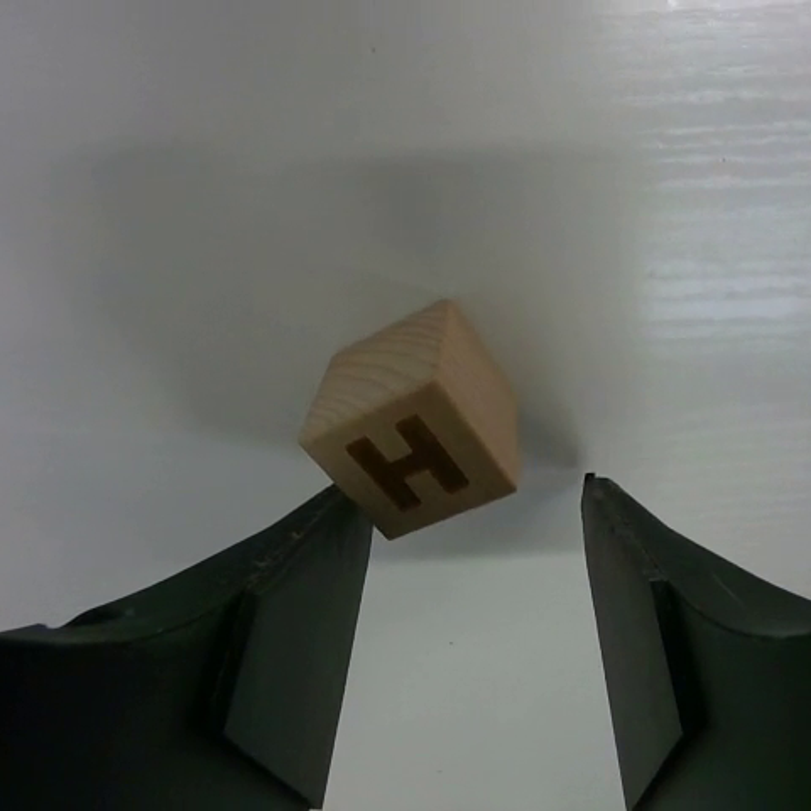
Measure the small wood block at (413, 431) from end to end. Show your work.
True size ≈ 4.0 cm
Opposite edges: (367, 338), (455, 514)
Size in pixels = √((455 − 367)² + (514 − 338)²) = 197 px
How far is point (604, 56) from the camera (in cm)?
10.7
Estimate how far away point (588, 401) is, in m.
0.15
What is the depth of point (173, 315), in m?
0.14
